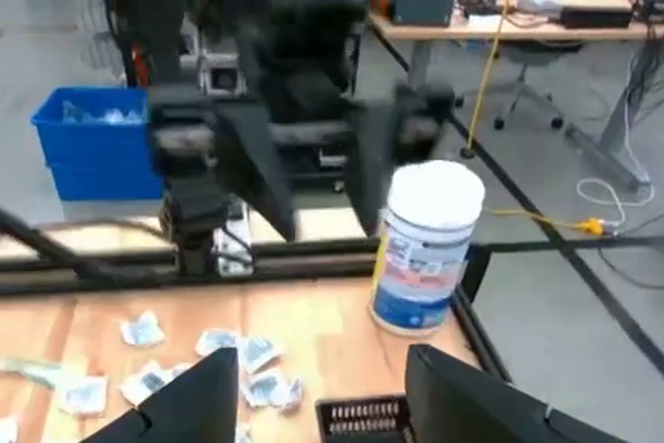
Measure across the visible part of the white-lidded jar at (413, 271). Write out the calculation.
True size ≈ 23.1 cm
Opposite edges: (395, 333), (446, 161)
Size in the image = √((446 - 395)² + (333 - 161)²) = 179 px
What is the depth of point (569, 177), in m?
2.67
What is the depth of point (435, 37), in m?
2.01
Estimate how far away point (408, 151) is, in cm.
31.2
